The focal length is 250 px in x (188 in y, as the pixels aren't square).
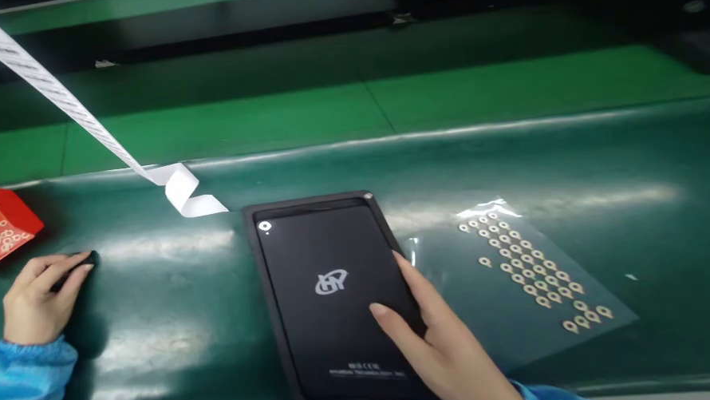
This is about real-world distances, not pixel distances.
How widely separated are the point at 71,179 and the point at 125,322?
26.2 centimetres

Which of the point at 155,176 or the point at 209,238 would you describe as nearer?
the point at 155,176

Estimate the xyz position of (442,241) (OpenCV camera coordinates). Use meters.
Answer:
(0.086, 0.059, 0.389)

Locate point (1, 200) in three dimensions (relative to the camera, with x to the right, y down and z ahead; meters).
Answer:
(-0.402, 0.017, 0.158)

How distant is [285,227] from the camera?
300 millimetres

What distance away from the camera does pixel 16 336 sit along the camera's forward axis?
15.4 centimetres

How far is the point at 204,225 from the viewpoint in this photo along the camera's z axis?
0.290m

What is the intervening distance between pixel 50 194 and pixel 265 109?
1.224ft

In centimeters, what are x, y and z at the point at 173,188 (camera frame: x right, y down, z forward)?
(-19.3, -1.0, 24.5)

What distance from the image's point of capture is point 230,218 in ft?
0.997

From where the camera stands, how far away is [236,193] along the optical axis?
313 mm

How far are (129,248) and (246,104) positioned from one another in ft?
1.091

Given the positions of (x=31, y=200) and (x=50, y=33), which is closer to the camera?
(x=31, y=200)

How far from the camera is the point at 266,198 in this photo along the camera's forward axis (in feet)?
1.072

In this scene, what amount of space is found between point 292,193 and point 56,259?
308mm

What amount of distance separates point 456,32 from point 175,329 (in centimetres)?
71.6

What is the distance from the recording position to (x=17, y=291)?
154 mm

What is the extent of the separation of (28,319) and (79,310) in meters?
0.060

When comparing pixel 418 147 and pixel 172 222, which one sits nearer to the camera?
pixel 172 222

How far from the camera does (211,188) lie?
11.82 inches

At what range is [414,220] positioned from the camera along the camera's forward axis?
387 millimetres
